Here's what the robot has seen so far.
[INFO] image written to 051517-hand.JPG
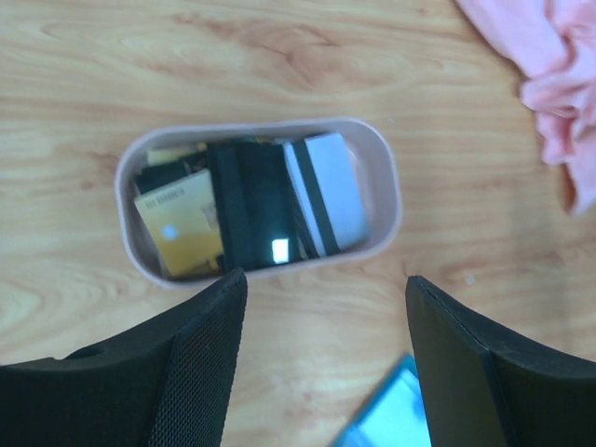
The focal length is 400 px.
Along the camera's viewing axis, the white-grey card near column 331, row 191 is 31cm out.
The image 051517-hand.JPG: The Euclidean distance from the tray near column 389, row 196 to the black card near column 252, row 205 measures 10cm.
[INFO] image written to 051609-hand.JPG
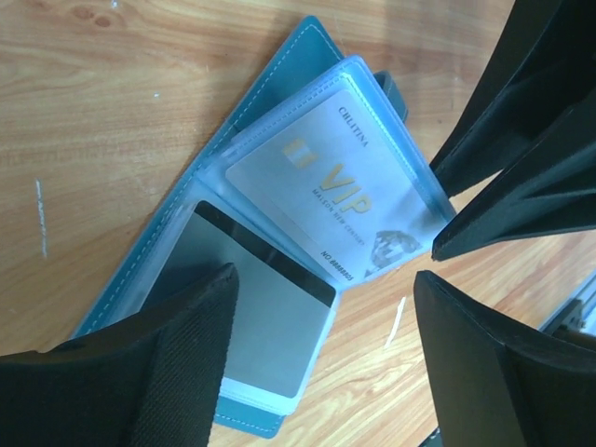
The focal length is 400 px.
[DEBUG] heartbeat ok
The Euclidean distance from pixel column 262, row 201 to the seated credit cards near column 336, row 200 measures 3cm.
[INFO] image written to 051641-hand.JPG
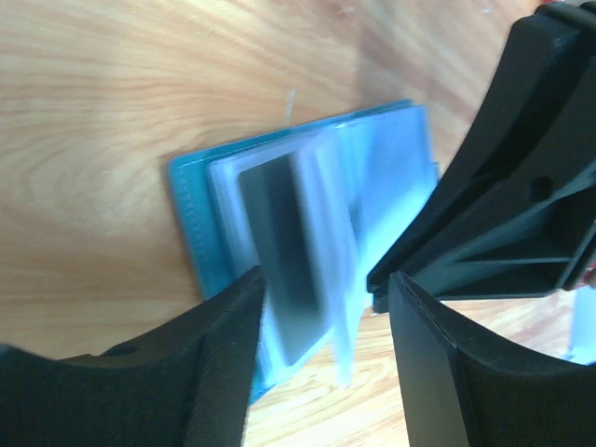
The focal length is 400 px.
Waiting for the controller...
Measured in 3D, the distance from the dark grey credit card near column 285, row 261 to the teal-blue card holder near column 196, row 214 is 4cm.
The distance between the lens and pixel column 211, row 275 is 15cm.
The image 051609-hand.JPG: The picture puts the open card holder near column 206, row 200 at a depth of 15cm.
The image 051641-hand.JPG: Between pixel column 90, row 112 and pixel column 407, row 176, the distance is 15cm.
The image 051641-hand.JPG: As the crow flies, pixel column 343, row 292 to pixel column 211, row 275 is 7cm.
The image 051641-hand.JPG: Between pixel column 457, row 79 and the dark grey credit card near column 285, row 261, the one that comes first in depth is the dark grey credit card near column 285, row 261.
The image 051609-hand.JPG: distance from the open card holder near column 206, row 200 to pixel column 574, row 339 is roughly 48cm
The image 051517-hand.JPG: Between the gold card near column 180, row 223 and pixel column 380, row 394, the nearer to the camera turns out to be the gold card near column 180, row 223.
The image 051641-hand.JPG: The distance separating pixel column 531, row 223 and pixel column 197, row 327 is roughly 13cm.
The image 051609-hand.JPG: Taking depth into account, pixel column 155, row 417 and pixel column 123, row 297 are 6cm apart.
